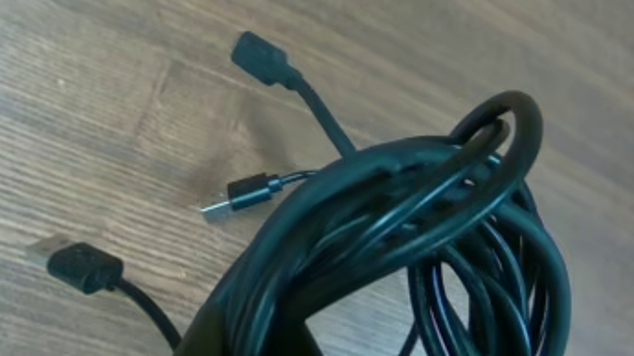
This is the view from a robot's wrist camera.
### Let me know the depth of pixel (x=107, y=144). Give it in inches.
9 in

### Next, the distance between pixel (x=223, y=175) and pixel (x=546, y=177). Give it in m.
0.19 m

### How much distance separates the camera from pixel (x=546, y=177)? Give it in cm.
35 cm

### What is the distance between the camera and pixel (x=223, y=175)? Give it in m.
0.26 m

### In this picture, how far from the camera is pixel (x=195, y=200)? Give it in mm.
249 mm

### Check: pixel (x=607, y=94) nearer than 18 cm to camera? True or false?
False

